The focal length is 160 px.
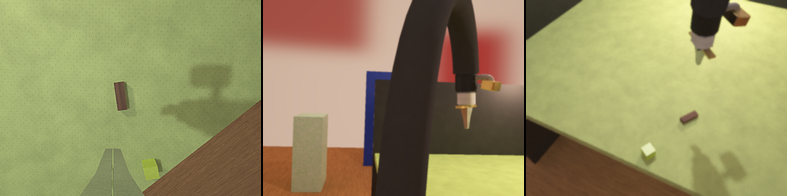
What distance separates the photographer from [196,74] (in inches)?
13.16

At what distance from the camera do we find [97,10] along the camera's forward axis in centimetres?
29.5

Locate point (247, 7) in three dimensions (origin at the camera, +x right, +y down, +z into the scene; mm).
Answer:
(217, -171, 316)

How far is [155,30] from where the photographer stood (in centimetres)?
31.1

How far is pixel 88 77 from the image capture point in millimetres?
318

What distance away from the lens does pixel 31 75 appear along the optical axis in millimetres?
308

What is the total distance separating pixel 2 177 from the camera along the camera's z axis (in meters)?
0.348

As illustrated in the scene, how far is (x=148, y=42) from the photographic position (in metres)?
0.314

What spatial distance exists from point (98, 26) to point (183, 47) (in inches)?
6.86

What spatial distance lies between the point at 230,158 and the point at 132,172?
1028mm

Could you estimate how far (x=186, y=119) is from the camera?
0.352m

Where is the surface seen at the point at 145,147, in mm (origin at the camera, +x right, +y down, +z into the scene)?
(32, 110, 358)

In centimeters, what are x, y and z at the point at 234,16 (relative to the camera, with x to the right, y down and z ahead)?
(19.6, -15.6, 31.8)

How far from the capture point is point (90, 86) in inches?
12.69
